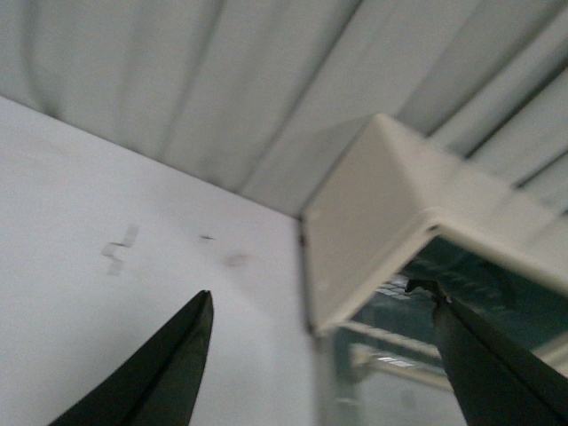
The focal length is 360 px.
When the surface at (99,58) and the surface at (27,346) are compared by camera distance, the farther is the surface at (99,58).
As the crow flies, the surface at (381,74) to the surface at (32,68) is 40.1 cm.
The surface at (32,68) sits 40.7 cm from the camera.
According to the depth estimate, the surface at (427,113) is 43.3 cm from the camera.
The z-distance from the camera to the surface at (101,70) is 40.3 cm.
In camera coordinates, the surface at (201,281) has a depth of 38.6 cm.
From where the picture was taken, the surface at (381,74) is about 39.3 cm away.
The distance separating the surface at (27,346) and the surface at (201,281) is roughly 16.1 cm.
